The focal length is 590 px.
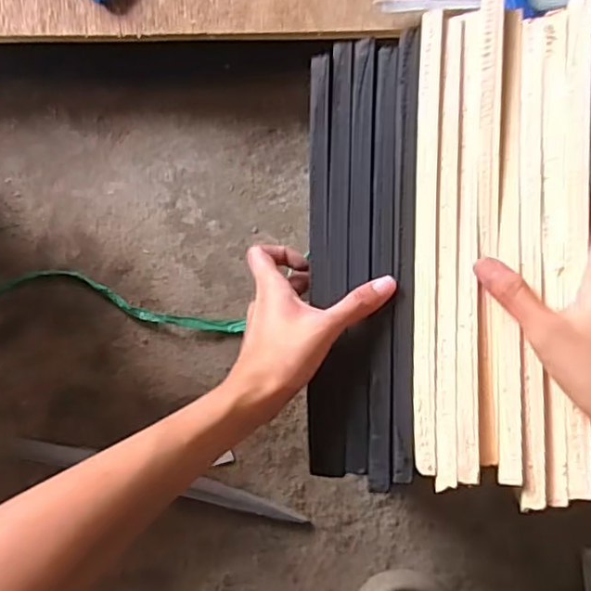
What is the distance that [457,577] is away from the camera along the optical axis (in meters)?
0.542

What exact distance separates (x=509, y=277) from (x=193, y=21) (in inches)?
14.42

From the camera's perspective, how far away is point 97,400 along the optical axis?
1.711 feet

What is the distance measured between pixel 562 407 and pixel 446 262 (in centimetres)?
10.2

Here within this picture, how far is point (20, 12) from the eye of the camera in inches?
20.26

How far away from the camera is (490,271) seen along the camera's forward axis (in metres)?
0.357

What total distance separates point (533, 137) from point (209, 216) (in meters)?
0.297

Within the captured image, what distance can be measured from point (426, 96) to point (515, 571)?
1.343 ft

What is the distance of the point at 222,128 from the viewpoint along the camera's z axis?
0.589 metres

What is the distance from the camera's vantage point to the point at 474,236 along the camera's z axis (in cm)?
37.1

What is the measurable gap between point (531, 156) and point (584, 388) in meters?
0.138

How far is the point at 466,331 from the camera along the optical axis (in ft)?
1.187

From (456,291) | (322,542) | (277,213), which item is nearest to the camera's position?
(456,291)

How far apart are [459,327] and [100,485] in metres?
0.220

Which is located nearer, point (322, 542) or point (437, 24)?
point (437, 24)

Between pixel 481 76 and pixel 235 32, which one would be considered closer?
pixel 481 76

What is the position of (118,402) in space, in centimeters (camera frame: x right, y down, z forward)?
(-16.7, 9.9, 52.5)

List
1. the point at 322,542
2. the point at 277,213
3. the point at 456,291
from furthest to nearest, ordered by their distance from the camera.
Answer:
1. the point at 277,213
2. the point at 322,542
3. the point at 456,291

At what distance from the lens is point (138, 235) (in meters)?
0.557

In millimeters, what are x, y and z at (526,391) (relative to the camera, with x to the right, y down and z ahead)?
(126, 55, 357)

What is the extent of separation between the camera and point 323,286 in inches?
15.71

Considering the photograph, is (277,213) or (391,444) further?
(277,213)

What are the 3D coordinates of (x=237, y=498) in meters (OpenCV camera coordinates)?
(-0.055, 0.180, 0.513)
